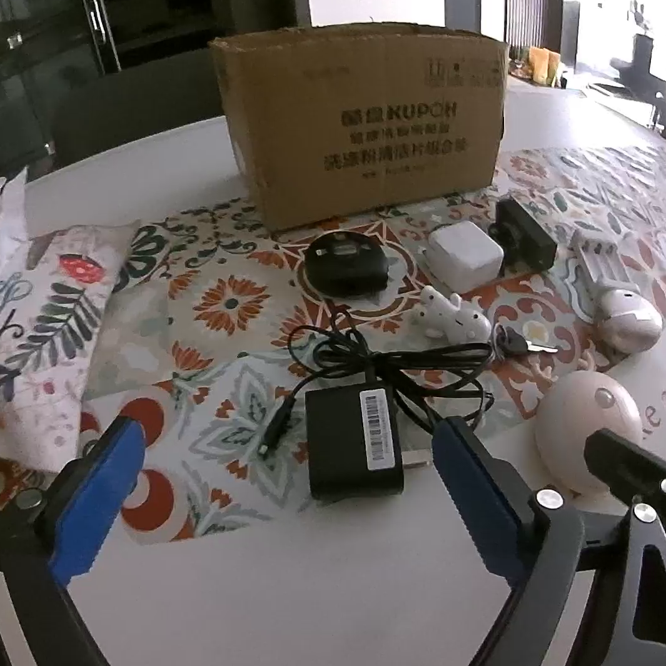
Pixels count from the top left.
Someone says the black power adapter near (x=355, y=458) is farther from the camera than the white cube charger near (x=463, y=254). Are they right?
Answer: No
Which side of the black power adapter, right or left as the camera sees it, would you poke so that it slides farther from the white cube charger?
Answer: Right
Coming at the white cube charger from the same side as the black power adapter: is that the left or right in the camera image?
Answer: Left
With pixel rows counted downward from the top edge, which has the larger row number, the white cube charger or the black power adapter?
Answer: The black power adapter
